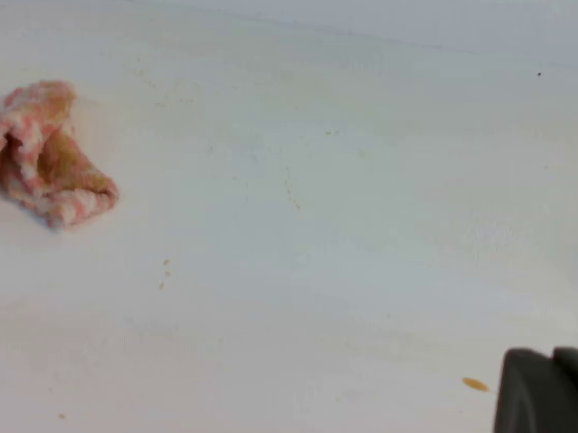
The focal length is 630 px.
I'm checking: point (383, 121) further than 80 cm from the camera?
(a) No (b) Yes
a
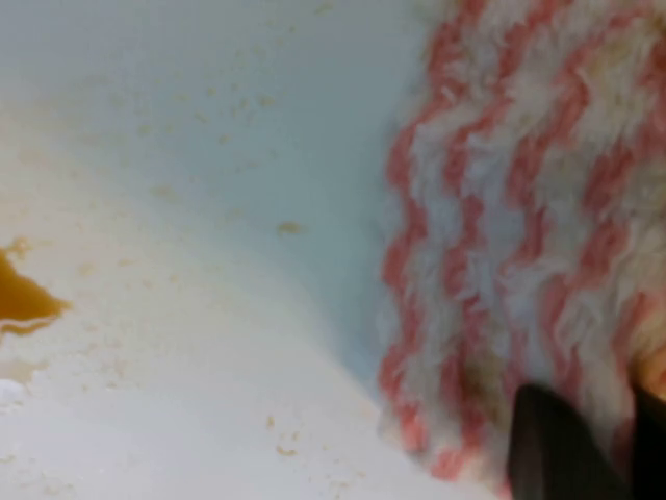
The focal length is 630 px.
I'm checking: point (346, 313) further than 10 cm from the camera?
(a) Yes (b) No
a
